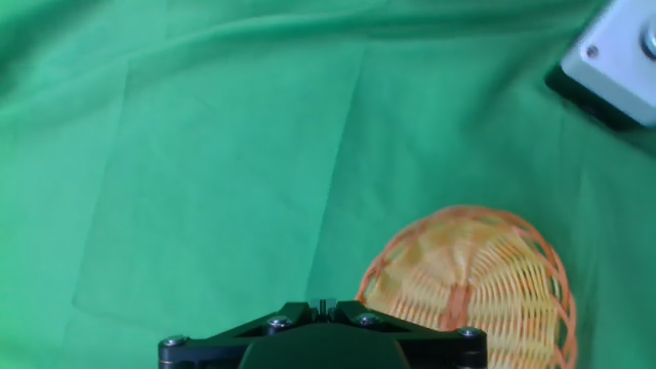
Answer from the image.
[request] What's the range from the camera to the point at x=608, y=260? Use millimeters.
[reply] It's 332mm away.
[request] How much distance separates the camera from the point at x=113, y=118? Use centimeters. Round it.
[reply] Somewhere near 36cm.
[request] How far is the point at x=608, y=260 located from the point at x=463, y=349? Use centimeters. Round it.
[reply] About 27cm, straight-line.
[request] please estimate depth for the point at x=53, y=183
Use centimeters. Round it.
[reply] That's 36cm.
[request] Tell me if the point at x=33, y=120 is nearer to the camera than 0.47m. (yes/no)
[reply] Yes.
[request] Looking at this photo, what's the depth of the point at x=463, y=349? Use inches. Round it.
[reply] It's about 5in away.
